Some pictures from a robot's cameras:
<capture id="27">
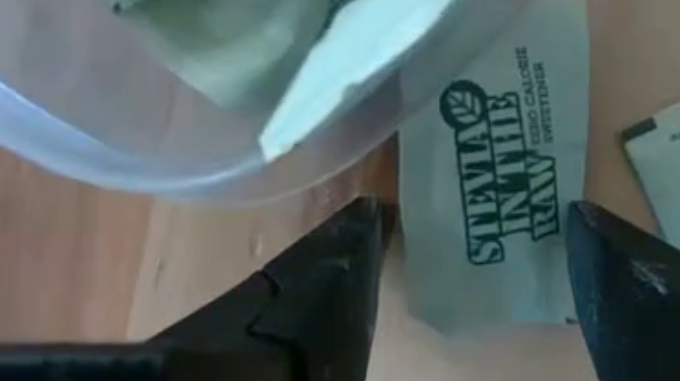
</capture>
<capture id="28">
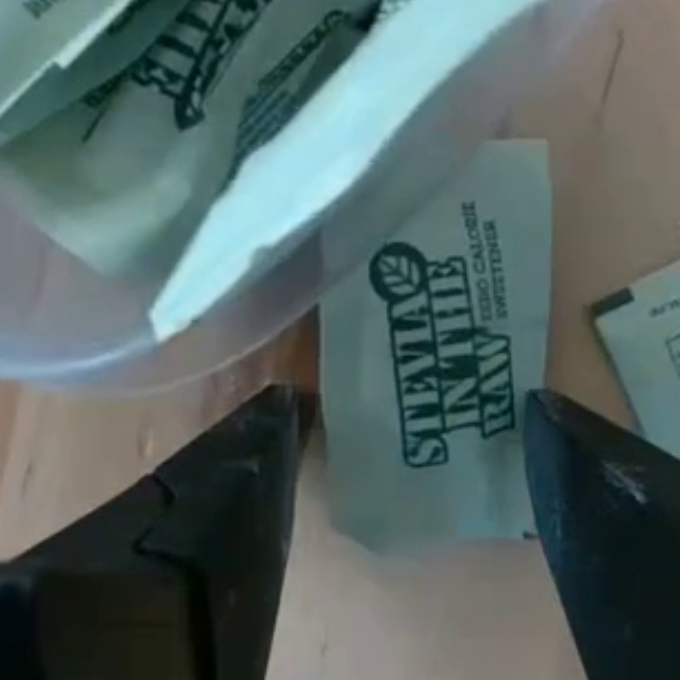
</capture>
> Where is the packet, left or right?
Right.
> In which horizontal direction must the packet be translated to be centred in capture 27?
Left.
